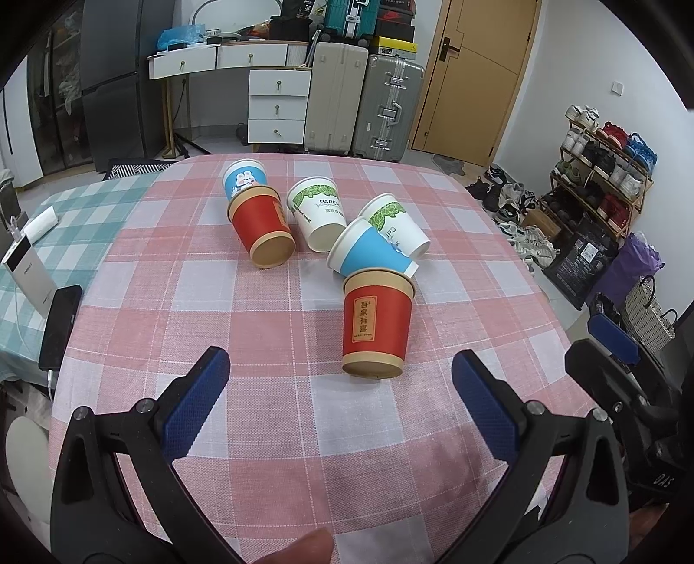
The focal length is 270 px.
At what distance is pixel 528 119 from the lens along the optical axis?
171.5 centimetres

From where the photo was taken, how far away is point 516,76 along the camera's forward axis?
1538 mm

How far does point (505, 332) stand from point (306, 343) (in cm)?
25.8

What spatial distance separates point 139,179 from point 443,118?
88.04 inches

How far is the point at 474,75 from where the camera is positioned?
1.58 meters

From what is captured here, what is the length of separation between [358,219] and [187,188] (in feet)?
1.10

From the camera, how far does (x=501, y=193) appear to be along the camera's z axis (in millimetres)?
1867

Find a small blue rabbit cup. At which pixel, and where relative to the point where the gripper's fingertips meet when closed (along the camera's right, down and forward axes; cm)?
[244,178], offset (-13.2, -16.6, 20.5)

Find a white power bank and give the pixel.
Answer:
(26, 273)

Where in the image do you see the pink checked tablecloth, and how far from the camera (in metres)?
[269, 339], 0.250 metres

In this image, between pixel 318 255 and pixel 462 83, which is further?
pixel 462 83

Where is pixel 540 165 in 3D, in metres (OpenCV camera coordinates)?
(1.749, -0.941, 1.707)

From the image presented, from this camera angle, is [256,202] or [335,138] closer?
[256,202]

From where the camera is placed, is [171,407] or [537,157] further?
[537,157]

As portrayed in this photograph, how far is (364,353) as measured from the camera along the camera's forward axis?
204mm

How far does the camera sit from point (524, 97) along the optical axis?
1.68m

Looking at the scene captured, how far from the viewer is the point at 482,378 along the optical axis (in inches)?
3.35

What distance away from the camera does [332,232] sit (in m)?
0.32

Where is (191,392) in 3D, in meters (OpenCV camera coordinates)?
(-0.052, 0.041, 0.075)

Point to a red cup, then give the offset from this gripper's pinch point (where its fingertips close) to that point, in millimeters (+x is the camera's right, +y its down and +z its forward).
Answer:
[376, 323], offset (30, 6, 83)

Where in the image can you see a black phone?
(61, 326)

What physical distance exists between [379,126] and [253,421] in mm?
1630
